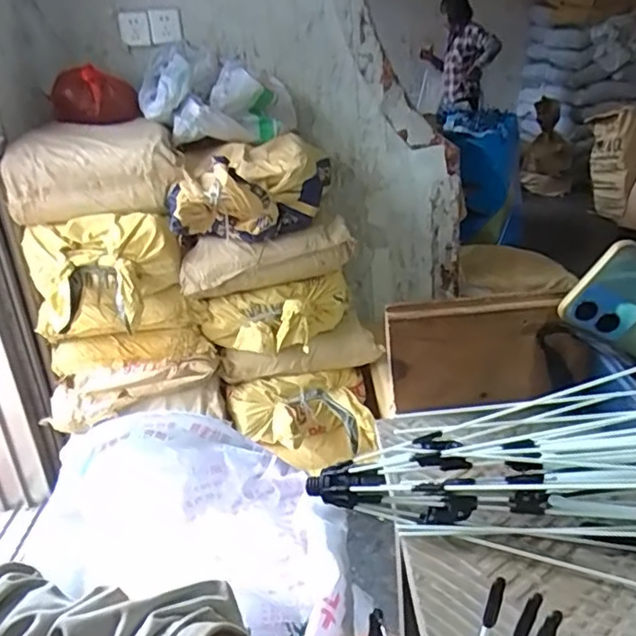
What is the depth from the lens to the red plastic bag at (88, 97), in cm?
161.7
